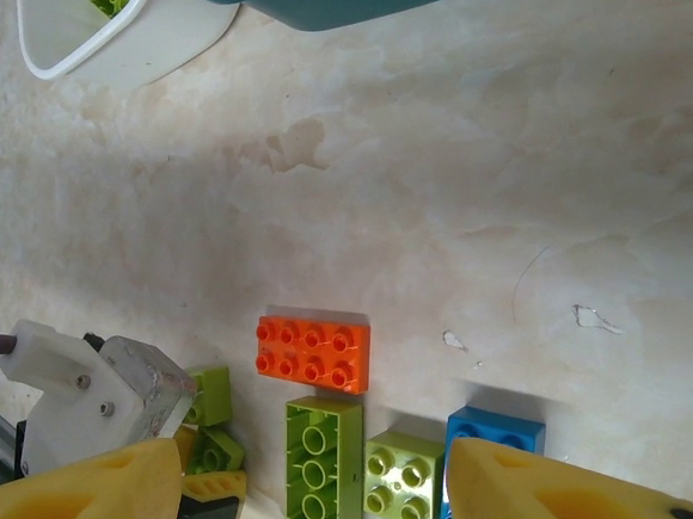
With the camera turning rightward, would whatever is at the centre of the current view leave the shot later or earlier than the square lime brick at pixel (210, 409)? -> Later
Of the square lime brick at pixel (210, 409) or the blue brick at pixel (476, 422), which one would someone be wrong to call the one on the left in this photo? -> The blue brick
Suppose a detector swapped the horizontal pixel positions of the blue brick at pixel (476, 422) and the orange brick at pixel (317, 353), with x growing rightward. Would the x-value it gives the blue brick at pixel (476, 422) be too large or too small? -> Too small
